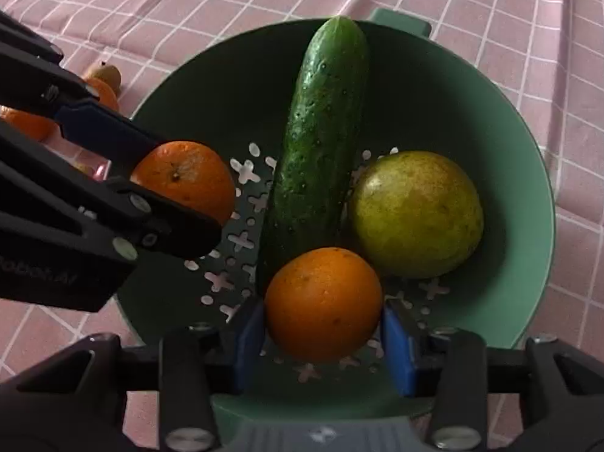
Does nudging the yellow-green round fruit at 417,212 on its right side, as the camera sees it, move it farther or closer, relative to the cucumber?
closer
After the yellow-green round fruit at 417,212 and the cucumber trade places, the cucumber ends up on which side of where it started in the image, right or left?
right
